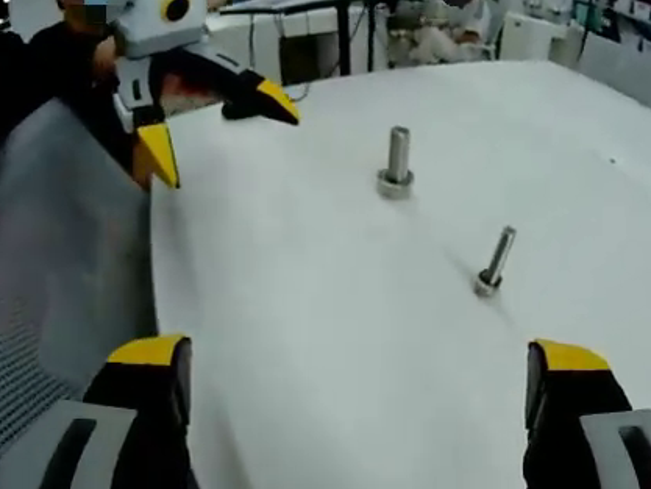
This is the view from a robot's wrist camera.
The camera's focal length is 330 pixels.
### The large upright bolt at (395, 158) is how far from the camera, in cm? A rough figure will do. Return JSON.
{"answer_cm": 29}

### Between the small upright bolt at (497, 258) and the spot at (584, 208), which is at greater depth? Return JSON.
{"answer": "spot at (584, 208)"}

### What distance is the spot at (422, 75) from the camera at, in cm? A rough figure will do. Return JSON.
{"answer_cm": 61}

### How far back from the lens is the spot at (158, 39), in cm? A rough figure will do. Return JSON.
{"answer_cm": 20}

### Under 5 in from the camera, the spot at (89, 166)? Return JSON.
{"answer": false}

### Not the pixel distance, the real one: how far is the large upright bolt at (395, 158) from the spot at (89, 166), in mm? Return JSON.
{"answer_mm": 307}

